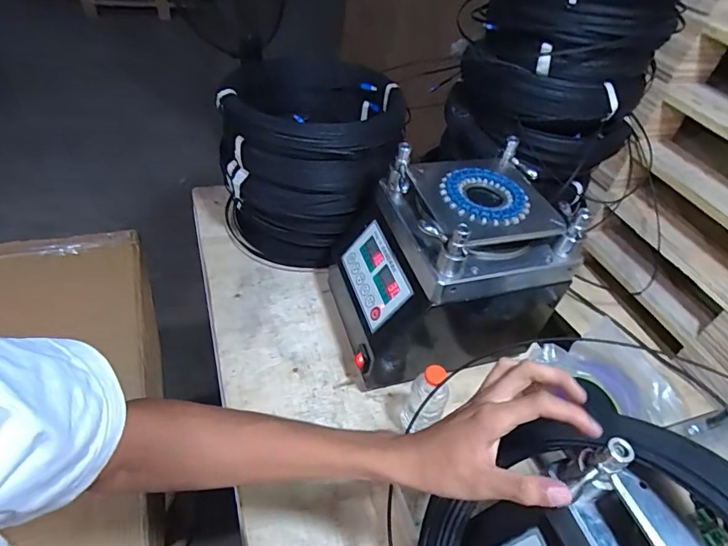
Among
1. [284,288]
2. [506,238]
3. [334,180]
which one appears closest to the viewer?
[506,238]

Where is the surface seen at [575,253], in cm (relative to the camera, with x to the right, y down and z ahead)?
(28.0, -2.6, 61.2)

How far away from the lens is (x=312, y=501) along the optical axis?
593 mm

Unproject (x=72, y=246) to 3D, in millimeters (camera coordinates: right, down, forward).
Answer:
(-631, -58, 1001)

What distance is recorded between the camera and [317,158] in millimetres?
697

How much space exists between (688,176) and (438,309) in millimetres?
592

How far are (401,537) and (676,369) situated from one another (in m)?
0.563

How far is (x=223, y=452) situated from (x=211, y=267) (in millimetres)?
495

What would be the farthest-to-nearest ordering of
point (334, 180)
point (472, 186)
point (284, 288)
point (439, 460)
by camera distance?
point (284, 288), point (334, 180), point (472, 186), point (439, 460)

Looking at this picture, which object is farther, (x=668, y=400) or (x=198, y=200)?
(x=198, y=200)

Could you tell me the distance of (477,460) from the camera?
36.6 centimetres

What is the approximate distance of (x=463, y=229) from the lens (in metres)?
0.523

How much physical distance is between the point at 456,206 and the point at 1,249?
951 millimetres

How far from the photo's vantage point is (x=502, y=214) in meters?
0.586

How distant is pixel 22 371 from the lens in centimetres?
29.0

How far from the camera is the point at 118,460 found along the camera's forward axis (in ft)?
1.255

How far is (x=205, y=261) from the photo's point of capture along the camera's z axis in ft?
2.733

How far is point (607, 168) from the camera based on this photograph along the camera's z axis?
99.0 centimetres

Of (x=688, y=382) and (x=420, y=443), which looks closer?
(x=420, y=443)

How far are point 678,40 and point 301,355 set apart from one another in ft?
2.785

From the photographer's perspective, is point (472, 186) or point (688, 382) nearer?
point (472, 186)

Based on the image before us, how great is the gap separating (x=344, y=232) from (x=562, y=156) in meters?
0.429

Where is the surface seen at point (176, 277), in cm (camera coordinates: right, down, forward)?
(-71.8, 1.8, 177.3)
